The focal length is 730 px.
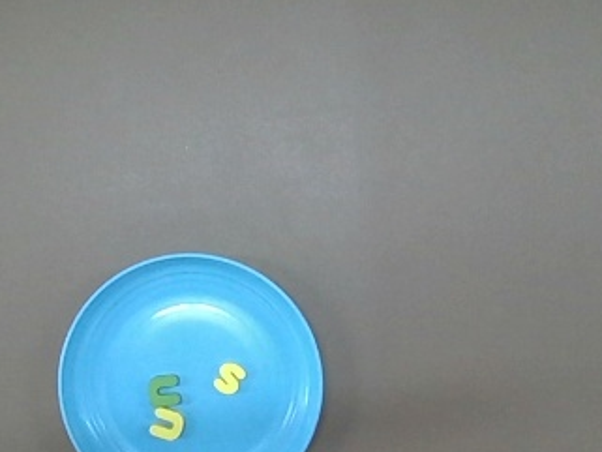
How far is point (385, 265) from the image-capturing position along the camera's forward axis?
1.854 ft

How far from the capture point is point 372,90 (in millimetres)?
572

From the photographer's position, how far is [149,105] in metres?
0.563

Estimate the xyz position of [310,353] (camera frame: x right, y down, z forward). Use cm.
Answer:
(0.6, 9.5, 53.5)

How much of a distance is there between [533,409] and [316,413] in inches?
6.79

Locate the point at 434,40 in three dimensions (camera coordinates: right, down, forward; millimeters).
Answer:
(99, -137, 576)

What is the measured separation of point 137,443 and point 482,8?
42.1cm

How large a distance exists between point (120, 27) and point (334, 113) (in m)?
0.175

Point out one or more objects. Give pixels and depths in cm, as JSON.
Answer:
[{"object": "yellow arch", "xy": [169, 421], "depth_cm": 54.1}]

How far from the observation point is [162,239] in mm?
558

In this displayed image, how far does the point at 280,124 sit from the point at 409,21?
12.4 cm

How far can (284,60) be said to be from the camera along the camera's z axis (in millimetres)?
570

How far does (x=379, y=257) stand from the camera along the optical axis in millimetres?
565

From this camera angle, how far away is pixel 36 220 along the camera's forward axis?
21.80 inches

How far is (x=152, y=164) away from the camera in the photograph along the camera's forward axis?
56.1 cm
